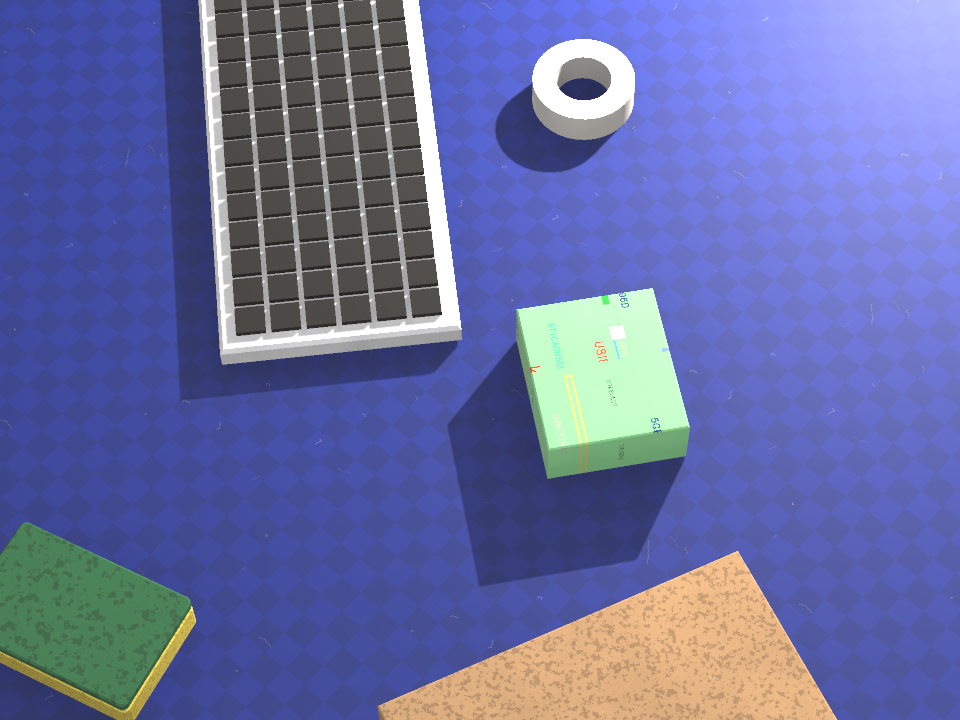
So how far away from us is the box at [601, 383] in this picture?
From the viewpoint of this photo, the box at [601, 383] is 1153 millimeters away.
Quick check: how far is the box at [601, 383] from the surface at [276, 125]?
The direct distance between the box at [601, 383] and the surface at [276, 125] works out to 256 millimeters.
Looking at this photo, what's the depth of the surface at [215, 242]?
From the viewpoint of this photo, the surface at [215, 242] is 1226 millimeters away.
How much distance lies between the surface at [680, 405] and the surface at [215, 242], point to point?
The segment joining the surface at [680, 405] and the surface at [215, 242] has a length of 277 millimeters.
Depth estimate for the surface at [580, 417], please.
The surface at [580, 417] has a depth from the camera of 1143 millimeters.
